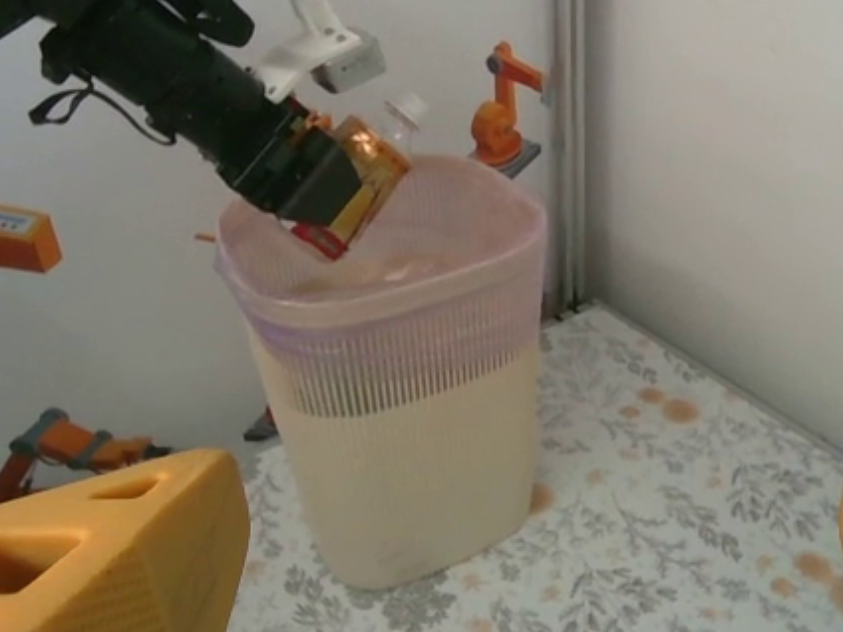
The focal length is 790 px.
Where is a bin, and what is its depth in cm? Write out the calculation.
Location: (400, 384)
Edges: (272, 408), (539, 312)
Apparent size = sqrt((539 - 272)**2 + (408 - 312)**2) = 284 px
Physical size ~ 21.4 cm
Depth = focal length * physical size / apparent size = 790 * 21.4 / 284 = 59.5 cm
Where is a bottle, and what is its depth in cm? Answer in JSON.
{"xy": [372, 142], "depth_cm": 52.9}
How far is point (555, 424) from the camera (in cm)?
85.1
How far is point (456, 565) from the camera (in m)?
0.684
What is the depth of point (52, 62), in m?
0.419
